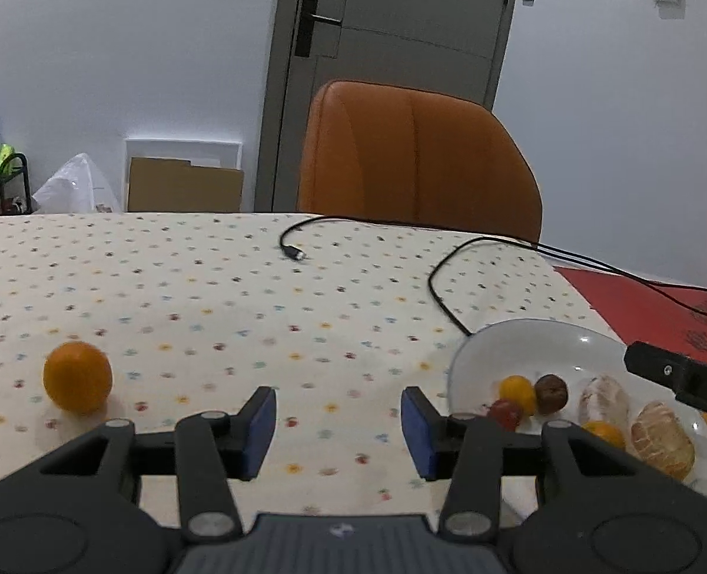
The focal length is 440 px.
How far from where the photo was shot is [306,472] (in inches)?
8.35

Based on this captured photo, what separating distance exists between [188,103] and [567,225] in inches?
53.15

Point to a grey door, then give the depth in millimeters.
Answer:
(393, 18), 1384 millimeters

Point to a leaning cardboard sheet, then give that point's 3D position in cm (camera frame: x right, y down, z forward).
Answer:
(184, 189), at (-62.6, -36.7, 152.0)

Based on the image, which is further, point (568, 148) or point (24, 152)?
point (24, 152)

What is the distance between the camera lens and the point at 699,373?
0.144 metres

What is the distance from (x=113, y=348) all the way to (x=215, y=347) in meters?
0.072

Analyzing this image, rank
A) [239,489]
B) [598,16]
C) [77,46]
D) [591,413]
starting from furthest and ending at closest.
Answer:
[77,46] > [598,16] > [591,413] > [239,489]

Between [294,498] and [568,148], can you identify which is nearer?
[294,498]

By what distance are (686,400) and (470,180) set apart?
0.610 metres

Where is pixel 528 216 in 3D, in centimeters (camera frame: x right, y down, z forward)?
(31.1, -12.5, 72.8)

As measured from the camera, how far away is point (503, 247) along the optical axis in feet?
1.713

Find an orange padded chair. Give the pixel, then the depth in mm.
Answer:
[417,165], 680 mm

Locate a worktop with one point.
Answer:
[169,300]

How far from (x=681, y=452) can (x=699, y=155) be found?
83.1 centimetres

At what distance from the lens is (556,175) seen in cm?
123.7

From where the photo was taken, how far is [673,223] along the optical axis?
79.4cm

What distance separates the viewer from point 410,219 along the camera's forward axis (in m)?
0.697

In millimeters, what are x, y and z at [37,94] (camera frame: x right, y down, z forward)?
(-1219, -757, 1256)

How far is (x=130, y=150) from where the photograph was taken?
4.736ft

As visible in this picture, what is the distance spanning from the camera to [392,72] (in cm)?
149.1
